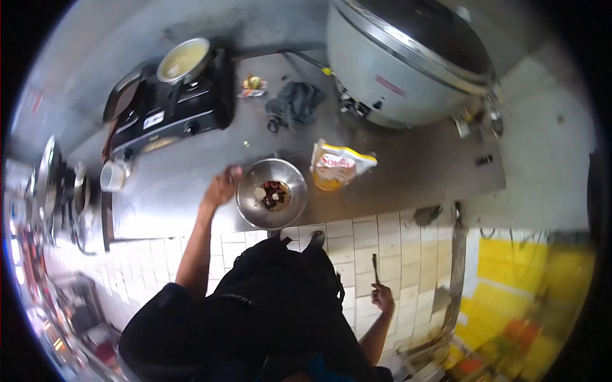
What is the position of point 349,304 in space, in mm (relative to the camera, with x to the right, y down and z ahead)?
(351, 808, 1298)

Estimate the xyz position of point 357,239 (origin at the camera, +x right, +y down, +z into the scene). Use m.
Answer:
(0.401, 0.307, 1.365)

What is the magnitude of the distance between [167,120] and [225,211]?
2.998ft

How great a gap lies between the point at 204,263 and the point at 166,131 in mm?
479

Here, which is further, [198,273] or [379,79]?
[198,273]

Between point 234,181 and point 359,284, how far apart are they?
1226mm

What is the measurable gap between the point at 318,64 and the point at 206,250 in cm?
65.9

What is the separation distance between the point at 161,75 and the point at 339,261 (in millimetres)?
1468

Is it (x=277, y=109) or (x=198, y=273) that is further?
(x=277, y=109)

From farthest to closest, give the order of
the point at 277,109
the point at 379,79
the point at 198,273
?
the point at 277,109 → the point at 198,273 → the point at 379,79

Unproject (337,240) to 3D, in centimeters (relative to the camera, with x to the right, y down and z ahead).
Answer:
(24.5, 31.0, 135.8)

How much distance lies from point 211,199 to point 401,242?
4.547ft

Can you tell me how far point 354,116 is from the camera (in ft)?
2.068

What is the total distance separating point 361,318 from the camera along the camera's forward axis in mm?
1275

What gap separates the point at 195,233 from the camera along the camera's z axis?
1.252 feet

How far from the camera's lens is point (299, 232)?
4.479ft

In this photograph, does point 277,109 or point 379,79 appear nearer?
point 379,79

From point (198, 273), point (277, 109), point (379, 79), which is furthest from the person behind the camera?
point (277, 109)

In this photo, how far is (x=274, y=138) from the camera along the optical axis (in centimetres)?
61.3

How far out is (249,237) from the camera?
1370 millimetres

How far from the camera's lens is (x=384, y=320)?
48.2 cm

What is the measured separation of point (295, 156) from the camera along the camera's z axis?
601mm

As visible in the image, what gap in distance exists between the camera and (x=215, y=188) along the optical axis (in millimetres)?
428
